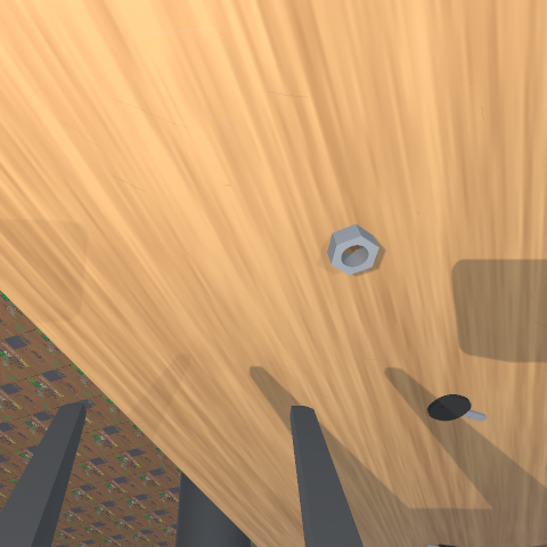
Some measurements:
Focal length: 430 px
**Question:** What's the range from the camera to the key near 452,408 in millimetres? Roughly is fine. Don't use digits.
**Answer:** two hundred eighty-one millimetres

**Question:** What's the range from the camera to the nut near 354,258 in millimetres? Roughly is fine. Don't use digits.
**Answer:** two hundred three millimetres

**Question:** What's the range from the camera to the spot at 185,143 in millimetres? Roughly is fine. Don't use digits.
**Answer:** one hundred seventy-two millimetres

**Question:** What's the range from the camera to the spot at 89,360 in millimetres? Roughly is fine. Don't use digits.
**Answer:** two hundred fifty-six millimetres

